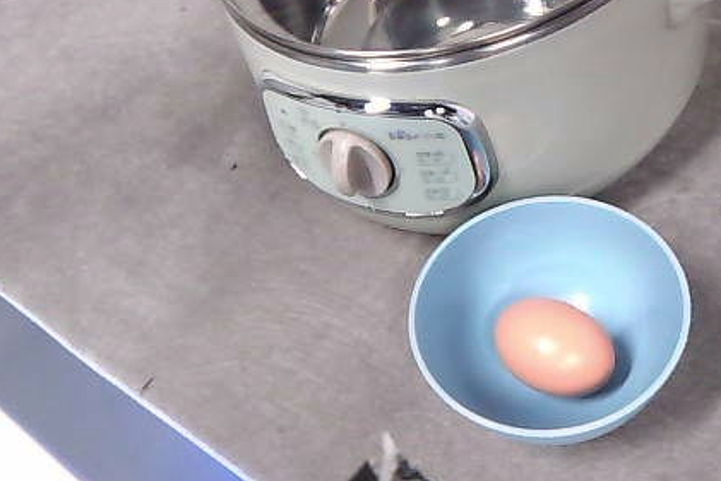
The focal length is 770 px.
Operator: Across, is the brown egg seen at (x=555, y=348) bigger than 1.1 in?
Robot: Yep.
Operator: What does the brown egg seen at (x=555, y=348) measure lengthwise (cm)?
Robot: 6 cm.
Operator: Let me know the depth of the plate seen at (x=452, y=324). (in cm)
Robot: 37 cm.
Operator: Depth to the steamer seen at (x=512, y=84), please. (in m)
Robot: 0.32 m.
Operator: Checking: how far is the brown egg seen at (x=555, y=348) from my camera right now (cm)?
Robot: 35 cm.
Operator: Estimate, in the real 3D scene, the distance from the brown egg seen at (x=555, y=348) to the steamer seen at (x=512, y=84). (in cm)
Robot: 12 cm.
